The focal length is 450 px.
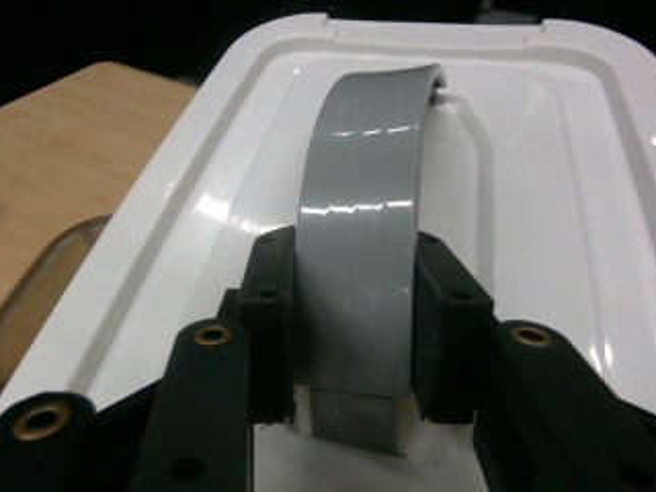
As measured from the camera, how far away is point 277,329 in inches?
2.86

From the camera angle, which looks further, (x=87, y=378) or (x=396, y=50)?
(x=396, y=50)

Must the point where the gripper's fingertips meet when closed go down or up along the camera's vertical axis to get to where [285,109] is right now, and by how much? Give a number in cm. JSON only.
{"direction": "up", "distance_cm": 6.8}

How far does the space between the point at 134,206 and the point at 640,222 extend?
16.4cm

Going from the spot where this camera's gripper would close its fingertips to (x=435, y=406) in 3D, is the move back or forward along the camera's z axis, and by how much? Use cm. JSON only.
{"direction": "back", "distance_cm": 3.3}

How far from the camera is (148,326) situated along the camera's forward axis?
0.116 metres

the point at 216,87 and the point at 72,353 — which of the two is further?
the point at 216,87

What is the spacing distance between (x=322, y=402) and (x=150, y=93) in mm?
640

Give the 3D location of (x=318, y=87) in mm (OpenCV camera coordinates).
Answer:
(-5, -75, 211)

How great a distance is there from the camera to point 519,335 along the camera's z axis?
73mm

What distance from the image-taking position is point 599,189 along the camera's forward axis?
156 mm

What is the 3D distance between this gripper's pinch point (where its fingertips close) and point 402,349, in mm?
31

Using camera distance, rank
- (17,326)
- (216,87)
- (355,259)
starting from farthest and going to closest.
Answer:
(17,326)
(216,87)
(355,259)

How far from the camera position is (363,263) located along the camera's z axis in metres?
0.091

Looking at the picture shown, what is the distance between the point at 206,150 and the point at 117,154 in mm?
397

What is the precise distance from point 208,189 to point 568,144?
14.0 centimetres

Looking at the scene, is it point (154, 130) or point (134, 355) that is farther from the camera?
point (154, 130)

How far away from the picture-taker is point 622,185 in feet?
0.512

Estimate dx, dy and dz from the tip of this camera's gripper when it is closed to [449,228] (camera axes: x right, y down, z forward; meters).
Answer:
(0.038, -0.012, 0.035)

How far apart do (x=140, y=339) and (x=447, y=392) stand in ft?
0.252

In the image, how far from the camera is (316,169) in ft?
0.339

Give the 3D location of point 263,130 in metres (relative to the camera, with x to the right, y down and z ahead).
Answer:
(-0.028, -0.050, 0.190)

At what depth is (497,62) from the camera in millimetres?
215

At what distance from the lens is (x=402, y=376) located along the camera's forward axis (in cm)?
8.8

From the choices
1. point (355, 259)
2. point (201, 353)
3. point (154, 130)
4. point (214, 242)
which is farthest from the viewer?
point (154, 130)

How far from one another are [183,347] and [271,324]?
0.014 metres

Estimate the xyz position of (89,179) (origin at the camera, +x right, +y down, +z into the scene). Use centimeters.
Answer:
(-26.5, -7.4, 47.7)
